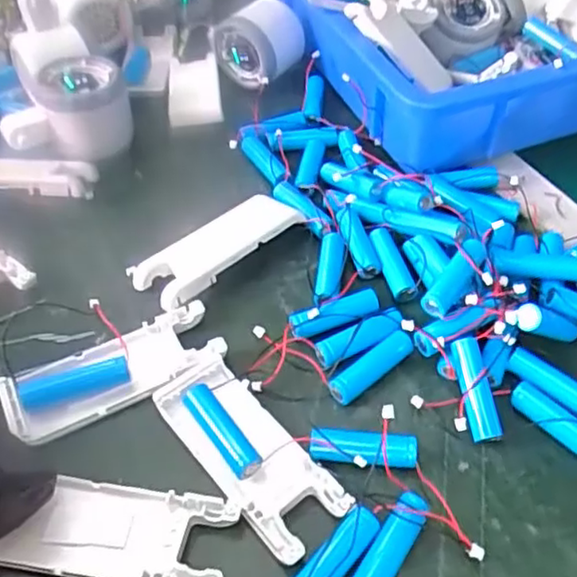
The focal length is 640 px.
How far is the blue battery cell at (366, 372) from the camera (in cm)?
33.4
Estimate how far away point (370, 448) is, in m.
0.292
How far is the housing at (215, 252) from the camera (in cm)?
38.2
